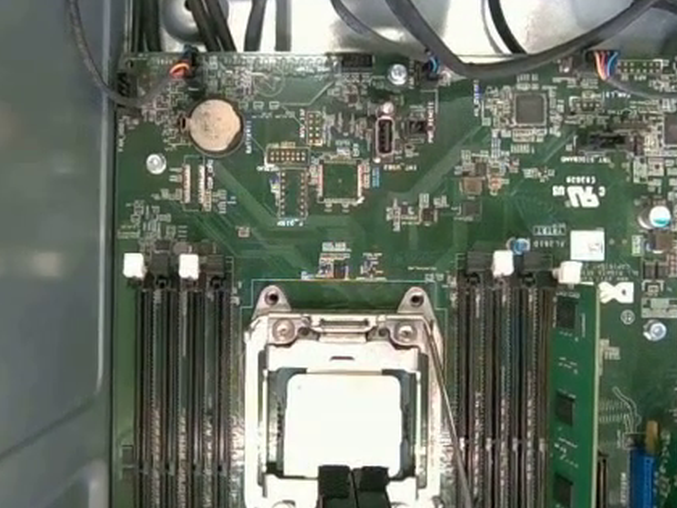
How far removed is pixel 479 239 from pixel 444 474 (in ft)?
0.300

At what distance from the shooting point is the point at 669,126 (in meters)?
0.251

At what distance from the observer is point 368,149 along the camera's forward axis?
25.0cm

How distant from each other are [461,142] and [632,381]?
113 mm

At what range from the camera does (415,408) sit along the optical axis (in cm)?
24.2

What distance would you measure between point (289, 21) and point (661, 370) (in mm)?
203

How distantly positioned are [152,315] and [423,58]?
5.68 inches

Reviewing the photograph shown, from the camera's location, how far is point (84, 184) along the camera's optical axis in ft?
0.736

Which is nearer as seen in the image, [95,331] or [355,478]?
[355,478]

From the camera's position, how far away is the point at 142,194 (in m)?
0.248

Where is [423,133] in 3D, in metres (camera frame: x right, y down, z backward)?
(0.032, -0.046, -0.244)

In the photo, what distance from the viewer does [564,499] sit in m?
0.231

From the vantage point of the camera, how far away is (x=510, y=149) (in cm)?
25.0

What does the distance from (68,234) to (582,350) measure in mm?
180

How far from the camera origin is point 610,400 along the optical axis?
0.250 meters

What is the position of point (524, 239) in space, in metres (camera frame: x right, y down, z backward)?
(0.070, -0.005, -0.242)

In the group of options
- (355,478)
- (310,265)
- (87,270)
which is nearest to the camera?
(355,478)

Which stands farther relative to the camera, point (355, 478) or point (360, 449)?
point (360, 449)

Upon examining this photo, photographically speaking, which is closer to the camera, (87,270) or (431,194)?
(87,270)

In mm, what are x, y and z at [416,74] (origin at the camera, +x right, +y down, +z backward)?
(30, -69, -249)

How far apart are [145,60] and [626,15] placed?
0.599 ft

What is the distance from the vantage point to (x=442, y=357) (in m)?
0.246

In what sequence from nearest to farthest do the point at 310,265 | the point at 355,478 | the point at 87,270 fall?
1. the point at 355,478
2. the point at 87,270
3. the point at 310,265
